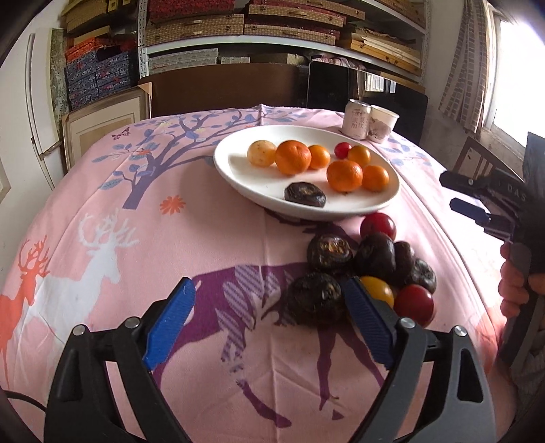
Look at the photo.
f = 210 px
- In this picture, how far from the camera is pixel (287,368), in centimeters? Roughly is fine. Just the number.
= 12
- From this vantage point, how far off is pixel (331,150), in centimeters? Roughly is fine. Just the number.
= 35
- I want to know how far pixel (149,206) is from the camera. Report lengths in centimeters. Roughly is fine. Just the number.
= 22
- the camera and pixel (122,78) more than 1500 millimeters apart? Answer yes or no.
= No.
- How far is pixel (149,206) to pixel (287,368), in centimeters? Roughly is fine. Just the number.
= 22
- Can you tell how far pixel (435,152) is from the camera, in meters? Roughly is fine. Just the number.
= 1.16
